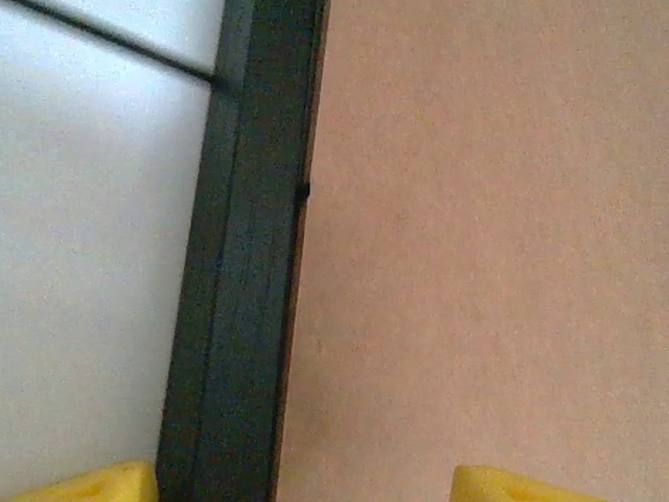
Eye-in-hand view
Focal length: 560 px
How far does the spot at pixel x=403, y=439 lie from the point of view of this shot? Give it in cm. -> approximately 13.2 centimetres
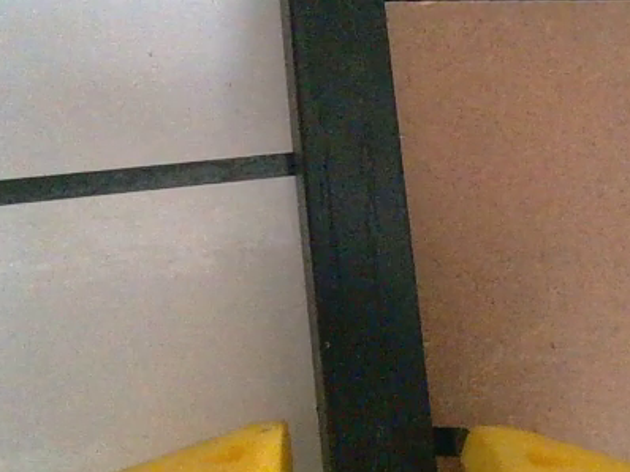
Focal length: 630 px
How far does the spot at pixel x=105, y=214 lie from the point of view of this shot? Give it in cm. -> approximately 10.2 centimetres
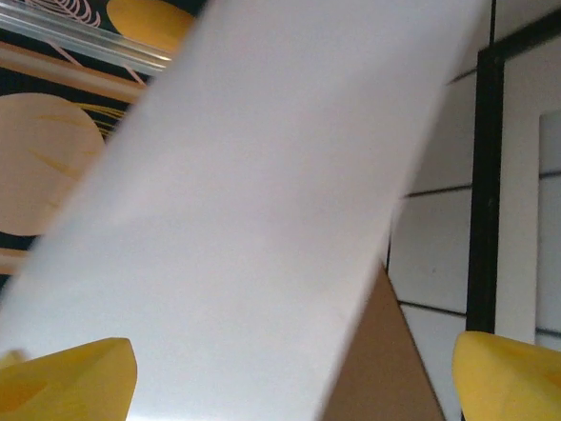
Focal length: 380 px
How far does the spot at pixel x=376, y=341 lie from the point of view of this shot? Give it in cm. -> approximately 35.5 centimetres
